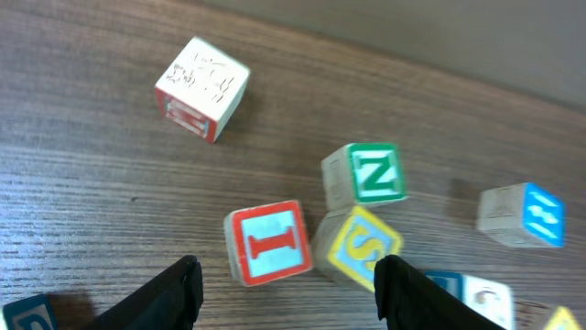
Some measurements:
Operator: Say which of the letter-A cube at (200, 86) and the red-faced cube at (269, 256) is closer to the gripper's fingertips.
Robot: red-faced cube
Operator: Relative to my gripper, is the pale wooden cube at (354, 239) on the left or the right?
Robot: right
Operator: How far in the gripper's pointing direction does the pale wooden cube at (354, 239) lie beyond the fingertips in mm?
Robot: 35
